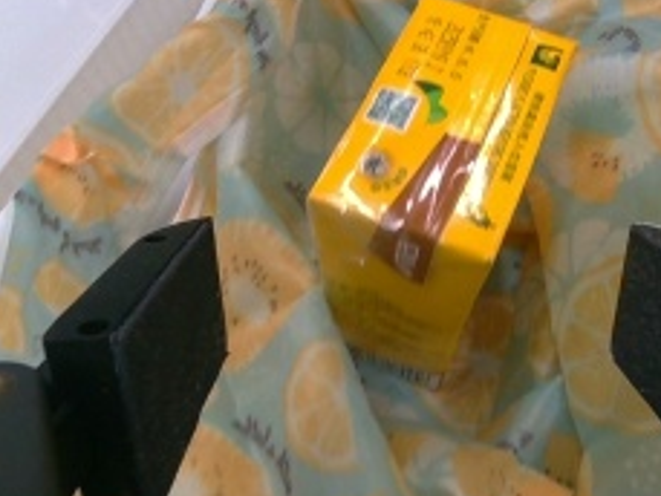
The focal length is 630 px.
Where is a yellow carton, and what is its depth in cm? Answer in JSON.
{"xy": [417, 186], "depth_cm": 12.7}
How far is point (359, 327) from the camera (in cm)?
18.0
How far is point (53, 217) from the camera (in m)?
0.20
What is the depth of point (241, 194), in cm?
17.9
